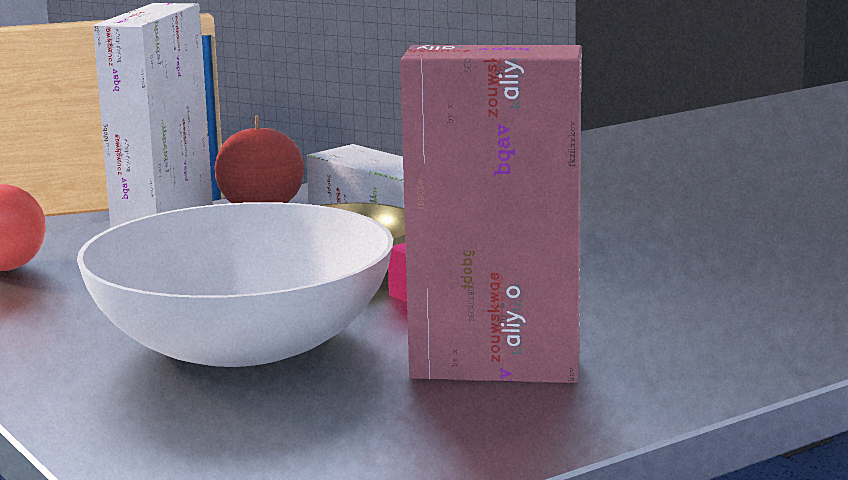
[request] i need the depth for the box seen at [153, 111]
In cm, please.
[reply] Around 105.4 cm.
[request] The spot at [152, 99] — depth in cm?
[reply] I'd say 105.1 cm.
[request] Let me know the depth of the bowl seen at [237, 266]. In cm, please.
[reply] About 96.8 cm from the camera.
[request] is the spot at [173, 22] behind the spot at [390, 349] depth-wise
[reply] yes
